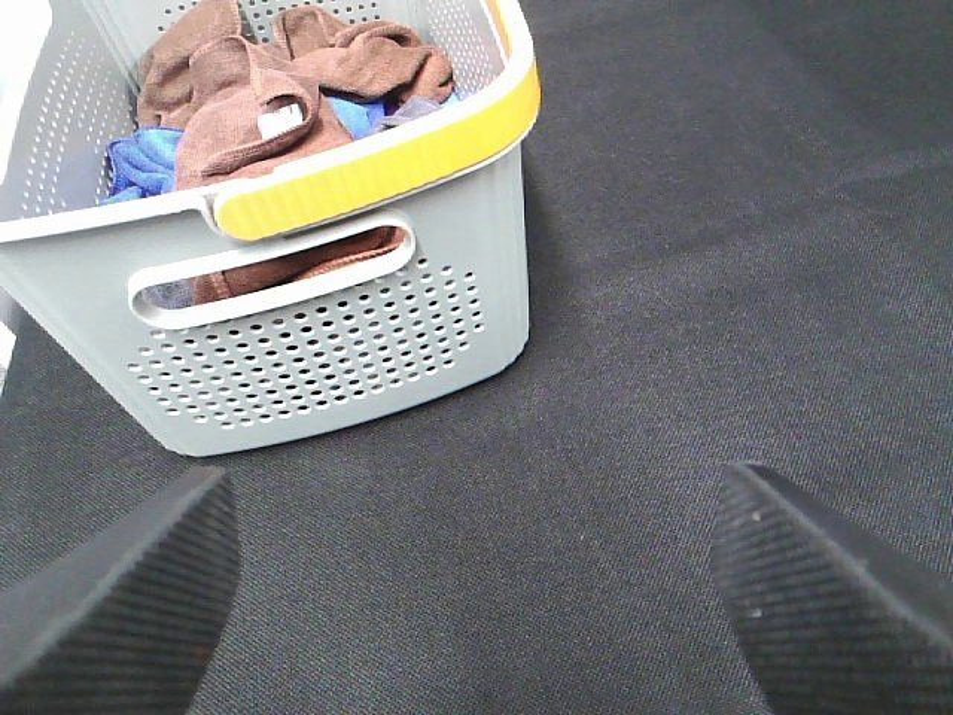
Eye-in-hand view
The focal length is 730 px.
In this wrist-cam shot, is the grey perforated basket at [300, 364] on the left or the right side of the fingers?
left
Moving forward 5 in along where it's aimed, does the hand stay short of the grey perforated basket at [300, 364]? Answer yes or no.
yes
